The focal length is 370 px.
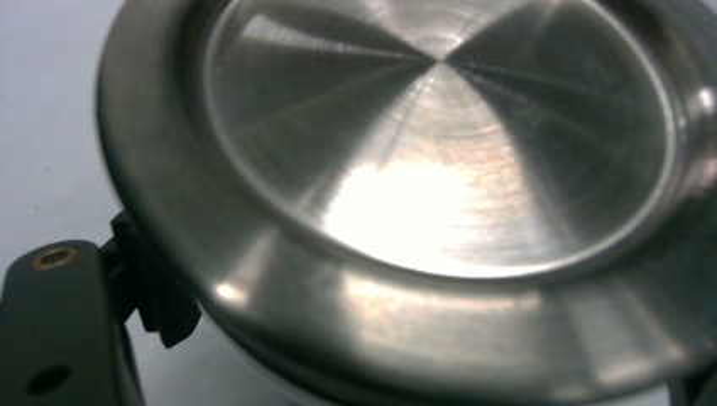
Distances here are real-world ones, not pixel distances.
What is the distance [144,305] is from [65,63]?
6.38 inches

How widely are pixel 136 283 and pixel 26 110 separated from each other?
0.470ft

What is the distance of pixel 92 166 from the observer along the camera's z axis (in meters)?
0.15

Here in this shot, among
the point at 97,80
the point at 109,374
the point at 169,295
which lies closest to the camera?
the point at 109,374

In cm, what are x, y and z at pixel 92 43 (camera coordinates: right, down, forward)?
(-13.4, -8.0, 18.3)

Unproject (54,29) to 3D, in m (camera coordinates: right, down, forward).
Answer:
(-0.155, -0.088, 0.185)

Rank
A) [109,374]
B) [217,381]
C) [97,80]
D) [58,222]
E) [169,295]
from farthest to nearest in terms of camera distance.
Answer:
[97,80], [58,222], [217,381], [169,295], [109,374]

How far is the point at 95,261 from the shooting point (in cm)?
7.0

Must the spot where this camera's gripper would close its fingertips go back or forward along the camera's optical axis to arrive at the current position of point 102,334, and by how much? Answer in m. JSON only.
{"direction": "back", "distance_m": 0.052}

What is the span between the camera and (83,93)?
0.553ft

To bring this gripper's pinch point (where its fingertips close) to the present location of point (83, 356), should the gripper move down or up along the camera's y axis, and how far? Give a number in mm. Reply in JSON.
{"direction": "down", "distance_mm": 27}

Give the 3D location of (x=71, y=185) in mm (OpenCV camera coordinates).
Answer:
(-117, -7, 148)

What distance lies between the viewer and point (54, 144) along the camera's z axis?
0.512 feet

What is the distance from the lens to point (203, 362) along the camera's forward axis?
0.395 ft

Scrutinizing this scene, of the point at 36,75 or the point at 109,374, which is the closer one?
the point at 109,374

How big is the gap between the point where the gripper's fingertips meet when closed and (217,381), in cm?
8.1

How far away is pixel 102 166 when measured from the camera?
153 millimetres

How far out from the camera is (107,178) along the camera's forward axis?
0.492ft

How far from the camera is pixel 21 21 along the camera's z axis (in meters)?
0.19

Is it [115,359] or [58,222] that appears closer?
[115,359]

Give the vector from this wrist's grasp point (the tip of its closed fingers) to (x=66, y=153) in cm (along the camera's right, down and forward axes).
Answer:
(-12.9, -1.7, 4.7)

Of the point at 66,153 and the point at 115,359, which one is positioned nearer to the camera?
the point at 115,359

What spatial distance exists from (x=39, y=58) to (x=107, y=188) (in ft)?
0.28

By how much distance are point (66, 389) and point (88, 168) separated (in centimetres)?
13.4

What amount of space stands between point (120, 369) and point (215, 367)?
0.08 meters

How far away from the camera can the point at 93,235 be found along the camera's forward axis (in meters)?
0.14

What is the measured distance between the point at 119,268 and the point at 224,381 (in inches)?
2.45
